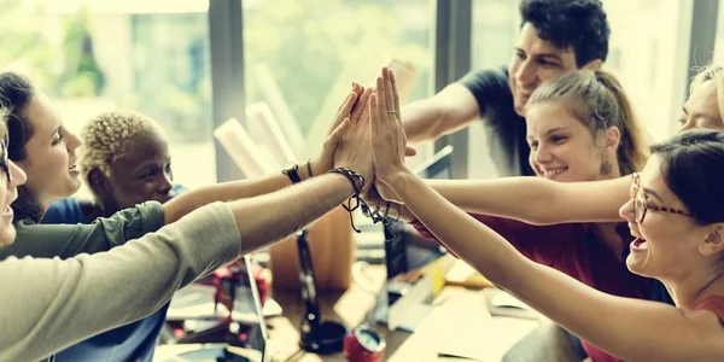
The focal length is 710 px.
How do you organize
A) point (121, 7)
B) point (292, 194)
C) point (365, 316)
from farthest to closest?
point (121, 7), point (365, 316), point (292, 194)

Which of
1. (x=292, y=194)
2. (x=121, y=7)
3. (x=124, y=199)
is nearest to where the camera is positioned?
(x=292, y=194)

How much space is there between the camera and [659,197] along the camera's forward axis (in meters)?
1.12

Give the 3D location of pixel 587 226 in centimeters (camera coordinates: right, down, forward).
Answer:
(46, 9, 147)

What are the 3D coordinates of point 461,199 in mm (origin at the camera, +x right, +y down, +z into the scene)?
(198, 37, 1412)

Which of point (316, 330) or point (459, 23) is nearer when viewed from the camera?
point (316, 330)

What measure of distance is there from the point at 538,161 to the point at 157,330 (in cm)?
91

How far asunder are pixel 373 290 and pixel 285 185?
31.7 inches

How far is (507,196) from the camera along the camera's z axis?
1.43m

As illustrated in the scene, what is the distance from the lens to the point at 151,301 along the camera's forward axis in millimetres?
976

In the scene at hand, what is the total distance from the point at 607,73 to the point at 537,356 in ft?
2.32

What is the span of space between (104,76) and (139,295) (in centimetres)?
163

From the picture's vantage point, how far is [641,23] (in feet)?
8.21

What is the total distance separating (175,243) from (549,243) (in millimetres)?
810

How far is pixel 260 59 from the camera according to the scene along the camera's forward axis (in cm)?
240

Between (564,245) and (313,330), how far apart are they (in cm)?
71

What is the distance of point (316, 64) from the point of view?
246 cm

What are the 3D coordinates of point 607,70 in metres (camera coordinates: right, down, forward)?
(0.62, -0.28, 1.79)

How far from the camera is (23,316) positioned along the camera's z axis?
34.1 inches

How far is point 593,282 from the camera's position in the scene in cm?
144

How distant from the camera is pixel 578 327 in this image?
43.4 inches

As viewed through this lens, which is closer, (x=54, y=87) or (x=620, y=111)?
(x=620, y=111)

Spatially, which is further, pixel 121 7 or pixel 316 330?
pixel 121 7
